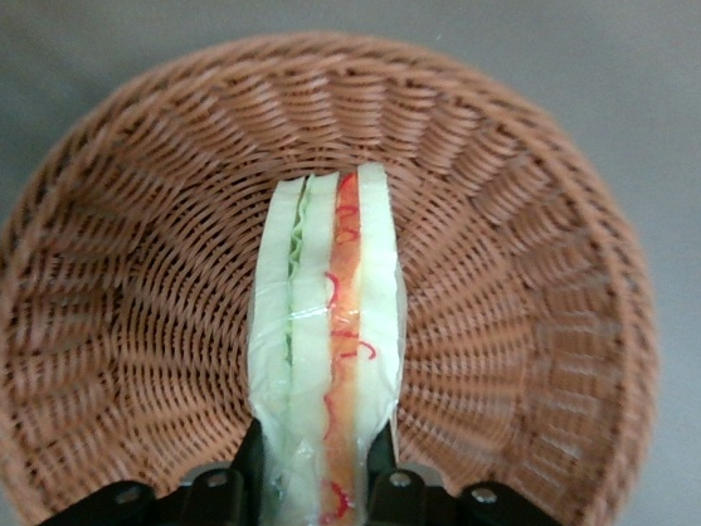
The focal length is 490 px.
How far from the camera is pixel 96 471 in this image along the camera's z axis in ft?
0.773

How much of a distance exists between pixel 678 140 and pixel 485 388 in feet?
0.543

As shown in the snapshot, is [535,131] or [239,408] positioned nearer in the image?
[535,131]

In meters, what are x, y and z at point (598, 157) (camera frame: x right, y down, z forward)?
(0.130, -0.055, 0.255)

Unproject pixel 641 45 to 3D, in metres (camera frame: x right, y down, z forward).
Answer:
(0.149, -0.111, 0.250)

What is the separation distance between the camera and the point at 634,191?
25.7 centimetres

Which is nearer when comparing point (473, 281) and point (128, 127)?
point (128, 127)

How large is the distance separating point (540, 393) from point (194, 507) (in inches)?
7.54

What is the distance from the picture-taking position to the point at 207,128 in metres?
0.216

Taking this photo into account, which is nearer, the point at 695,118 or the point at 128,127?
the point at 128,127

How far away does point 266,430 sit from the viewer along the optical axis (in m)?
0.139

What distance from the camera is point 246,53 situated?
19.5 centimetres

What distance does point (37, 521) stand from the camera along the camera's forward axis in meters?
0.212

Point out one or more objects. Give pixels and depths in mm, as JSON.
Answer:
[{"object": "sandwich", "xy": [332, 316], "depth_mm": 146}]

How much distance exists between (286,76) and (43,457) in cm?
20.2

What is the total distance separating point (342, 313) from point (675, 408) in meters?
0.233

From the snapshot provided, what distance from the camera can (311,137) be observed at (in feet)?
0.758

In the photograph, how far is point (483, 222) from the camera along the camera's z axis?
241mm
